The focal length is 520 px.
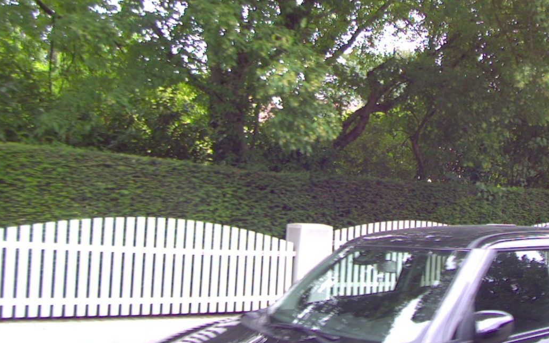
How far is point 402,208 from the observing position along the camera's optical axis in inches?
291

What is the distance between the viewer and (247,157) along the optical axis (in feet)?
25.3

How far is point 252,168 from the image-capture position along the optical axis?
656cm

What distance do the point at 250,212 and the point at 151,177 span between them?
49.1 inches

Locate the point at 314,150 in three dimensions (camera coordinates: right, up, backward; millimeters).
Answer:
(595, 286, -7678)

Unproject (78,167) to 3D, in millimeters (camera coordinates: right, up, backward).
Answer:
(-1969, 27, -5365)

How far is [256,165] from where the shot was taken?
7.57 meters

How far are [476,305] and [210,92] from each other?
14.9ft

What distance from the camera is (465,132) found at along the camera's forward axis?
7163 millimetres

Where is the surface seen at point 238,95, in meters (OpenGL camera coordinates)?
(-0.51, 1.05, -7.67)

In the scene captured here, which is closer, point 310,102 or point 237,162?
point 310,102

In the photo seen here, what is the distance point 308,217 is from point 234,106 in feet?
6.62

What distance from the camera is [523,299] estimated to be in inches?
116

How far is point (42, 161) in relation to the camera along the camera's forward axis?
5189 mm

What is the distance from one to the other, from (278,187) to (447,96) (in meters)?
2.67

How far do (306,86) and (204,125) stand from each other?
4.25 m

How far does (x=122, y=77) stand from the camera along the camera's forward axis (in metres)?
6.20

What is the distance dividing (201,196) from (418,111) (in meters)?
5.52

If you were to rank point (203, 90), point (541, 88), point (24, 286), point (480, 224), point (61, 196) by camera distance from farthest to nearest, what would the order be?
point (480, 224) → point (203, 90) → point (541, 88) → point (61, 196) → point (24, 286)

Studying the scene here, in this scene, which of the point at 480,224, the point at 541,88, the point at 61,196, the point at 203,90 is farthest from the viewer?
the point at 480,224

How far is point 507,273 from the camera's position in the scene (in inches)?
117

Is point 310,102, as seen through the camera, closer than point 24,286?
No
